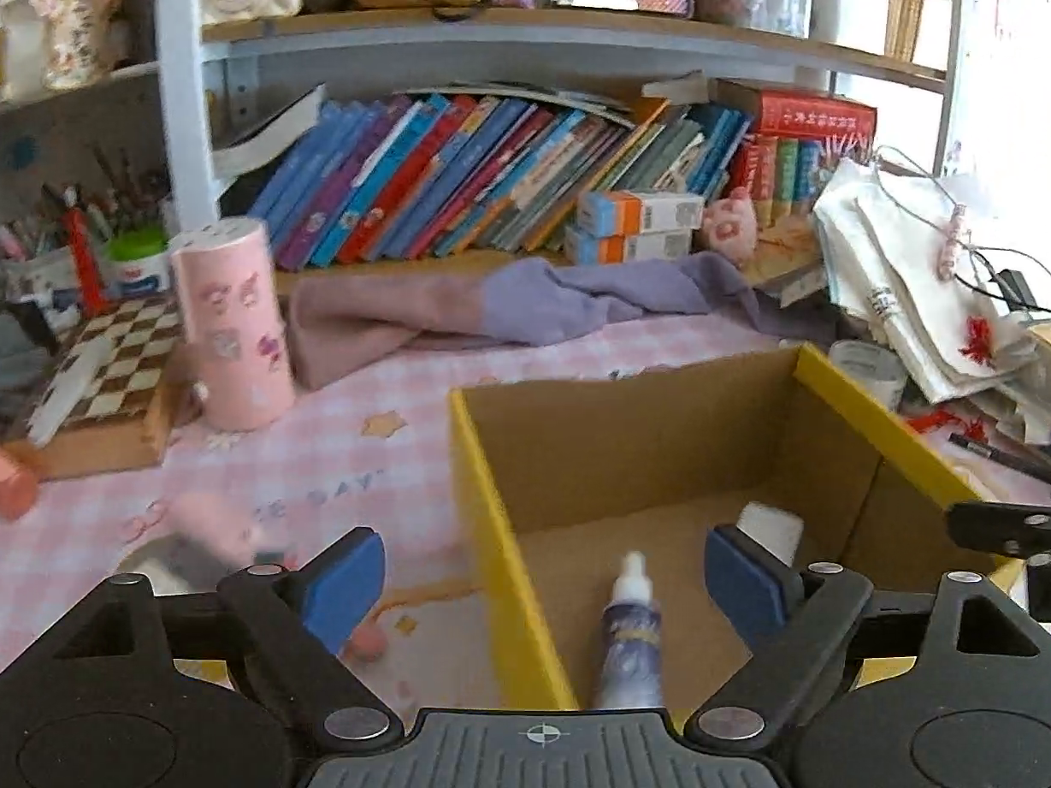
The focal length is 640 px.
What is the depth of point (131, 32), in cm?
52.3
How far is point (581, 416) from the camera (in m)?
0.372
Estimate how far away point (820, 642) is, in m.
0.074
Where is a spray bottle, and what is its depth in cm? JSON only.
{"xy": [634, 626], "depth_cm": 30.7}
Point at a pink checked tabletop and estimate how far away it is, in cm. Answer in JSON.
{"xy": [73, 544], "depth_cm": 35.7}
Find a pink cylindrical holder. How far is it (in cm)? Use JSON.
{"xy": [231, 322], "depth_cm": 44.3}
